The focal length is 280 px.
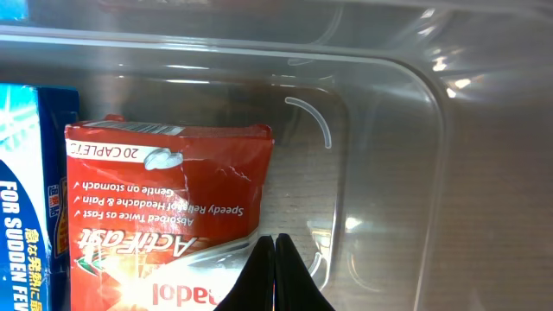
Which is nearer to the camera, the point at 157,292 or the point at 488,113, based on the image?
the point at 157,292

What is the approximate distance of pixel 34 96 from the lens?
97 millimetres

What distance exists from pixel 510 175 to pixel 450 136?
4.1 centimetres

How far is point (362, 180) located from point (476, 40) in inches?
3.32

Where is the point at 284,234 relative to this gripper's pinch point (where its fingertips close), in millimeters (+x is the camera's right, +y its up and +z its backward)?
(5, -3, -36)

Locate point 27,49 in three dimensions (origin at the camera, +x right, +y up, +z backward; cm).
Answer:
(-10.7, 4.5, -12.0)

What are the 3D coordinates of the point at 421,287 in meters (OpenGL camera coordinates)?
(0.081, -0.074, -0.154)

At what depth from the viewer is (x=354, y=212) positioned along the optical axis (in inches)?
5.63

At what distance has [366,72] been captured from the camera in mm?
130

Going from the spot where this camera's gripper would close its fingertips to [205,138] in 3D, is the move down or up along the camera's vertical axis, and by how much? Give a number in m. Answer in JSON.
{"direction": "up", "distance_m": 0.040}

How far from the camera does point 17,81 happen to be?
12.3cm

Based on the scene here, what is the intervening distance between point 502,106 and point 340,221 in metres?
0.098

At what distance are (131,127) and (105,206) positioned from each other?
28 mm

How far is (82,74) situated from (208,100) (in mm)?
56

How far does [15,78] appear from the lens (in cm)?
12.2

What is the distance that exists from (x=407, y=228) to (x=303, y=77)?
0.095m

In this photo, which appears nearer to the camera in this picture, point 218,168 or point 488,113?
point 218,168

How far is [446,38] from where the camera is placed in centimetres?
12.9

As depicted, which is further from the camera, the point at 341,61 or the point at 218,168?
the point at 341,61

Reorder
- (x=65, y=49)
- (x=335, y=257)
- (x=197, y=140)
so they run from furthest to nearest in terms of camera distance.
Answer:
(x=335, y=257), (x=65, y=49), (x=197, y=140)

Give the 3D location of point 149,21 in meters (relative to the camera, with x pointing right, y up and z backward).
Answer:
(-0.054, 0.058, -0.121)

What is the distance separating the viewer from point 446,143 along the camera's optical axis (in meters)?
0.139

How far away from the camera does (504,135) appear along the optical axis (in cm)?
13.9

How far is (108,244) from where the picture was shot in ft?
0.306

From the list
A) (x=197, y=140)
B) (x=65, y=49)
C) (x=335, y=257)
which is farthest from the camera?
(x=335, y=257)

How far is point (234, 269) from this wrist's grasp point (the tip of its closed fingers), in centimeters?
1.4

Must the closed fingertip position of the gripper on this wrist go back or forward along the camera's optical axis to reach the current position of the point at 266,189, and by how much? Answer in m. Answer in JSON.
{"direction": "forward", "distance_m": 0.043}
